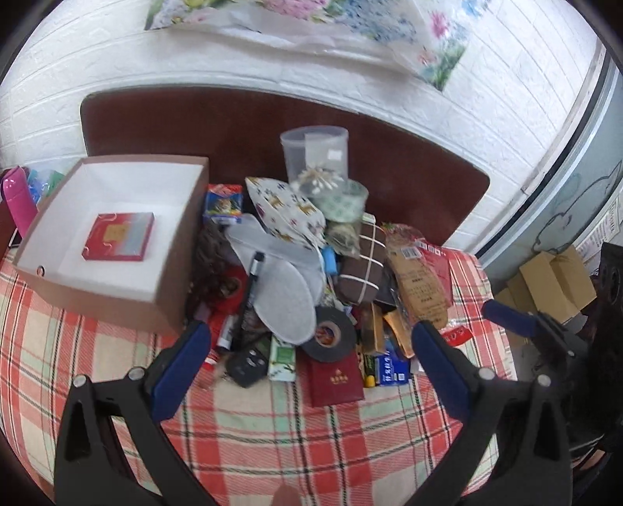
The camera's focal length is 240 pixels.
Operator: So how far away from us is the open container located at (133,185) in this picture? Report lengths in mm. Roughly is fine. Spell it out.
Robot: three hundred thirty-eight millimetres
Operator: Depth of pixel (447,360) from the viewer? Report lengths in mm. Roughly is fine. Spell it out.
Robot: seventy-five millimetres
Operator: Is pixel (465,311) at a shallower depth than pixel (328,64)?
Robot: no
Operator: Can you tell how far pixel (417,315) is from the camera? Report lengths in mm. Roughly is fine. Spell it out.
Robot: three hundred sixty millimetres
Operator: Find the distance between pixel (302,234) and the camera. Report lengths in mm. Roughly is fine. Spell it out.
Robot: three hundred thirty-one millimetres
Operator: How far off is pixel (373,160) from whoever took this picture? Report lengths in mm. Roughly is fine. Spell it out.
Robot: three hundred ninety-nine millimetres
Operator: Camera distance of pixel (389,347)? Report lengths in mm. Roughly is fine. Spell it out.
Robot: three hundred sixty-four millimetres
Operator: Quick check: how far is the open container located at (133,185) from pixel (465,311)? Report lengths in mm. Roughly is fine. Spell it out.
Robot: seven hundred sixty-three millimetres
